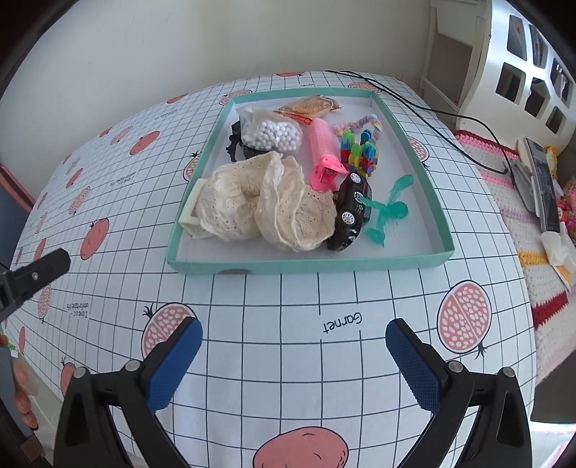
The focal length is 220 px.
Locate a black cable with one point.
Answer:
(432, 112)

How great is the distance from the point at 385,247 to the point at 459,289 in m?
0.082

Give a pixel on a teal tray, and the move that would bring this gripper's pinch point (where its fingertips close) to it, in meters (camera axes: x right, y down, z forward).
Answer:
(306, 267), offset (0.009, -0.027, 0.029)

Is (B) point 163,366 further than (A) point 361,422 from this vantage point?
No

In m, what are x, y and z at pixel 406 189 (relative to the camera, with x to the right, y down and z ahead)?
(0.122, -0.068, 0.206)

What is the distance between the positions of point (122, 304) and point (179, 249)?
9.6cm

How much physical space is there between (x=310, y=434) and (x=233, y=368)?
77 mm

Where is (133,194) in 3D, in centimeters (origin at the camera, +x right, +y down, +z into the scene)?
(-22.8, -8.6, 25.1)

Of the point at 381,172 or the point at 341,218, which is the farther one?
the point at 381,172

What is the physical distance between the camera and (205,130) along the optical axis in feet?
0.979

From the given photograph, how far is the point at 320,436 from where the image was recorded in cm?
11.9

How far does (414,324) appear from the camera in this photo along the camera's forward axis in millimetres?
150

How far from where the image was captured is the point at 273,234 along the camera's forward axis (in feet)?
0.476

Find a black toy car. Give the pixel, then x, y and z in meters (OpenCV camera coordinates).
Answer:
(351,209), at (0.045, -0.034, 0.161)

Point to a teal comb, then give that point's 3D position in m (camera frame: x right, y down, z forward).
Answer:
(387, 211), at (0.081, -0.036, 0.173)

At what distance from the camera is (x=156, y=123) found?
1.176ft

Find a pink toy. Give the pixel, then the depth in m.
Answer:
(322, 151), 0.196 m

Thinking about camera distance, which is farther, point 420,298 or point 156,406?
point 420,298

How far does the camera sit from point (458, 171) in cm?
21.8

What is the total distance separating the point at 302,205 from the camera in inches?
7.28

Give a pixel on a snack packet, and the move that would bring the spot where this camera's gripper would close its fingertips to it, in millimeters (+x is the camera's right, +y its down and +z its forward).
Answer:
[310, 106], offset (22, -220, 102)

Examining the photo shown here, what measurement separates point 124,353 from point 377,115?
1.445 feet

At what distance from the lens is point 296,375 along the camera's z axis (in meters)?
0.143
